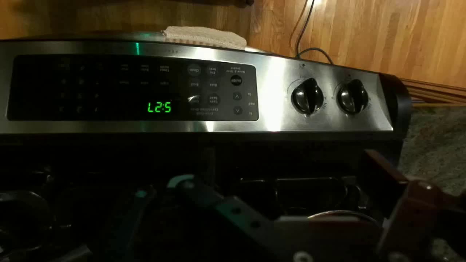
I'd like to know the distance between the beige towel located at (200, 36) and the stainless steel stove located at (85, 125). approximately 0.279 m
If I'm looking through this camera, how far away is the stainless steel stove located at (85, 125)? approximately 0.331 m
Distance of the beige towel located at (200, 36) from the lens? approximately 0.512 m
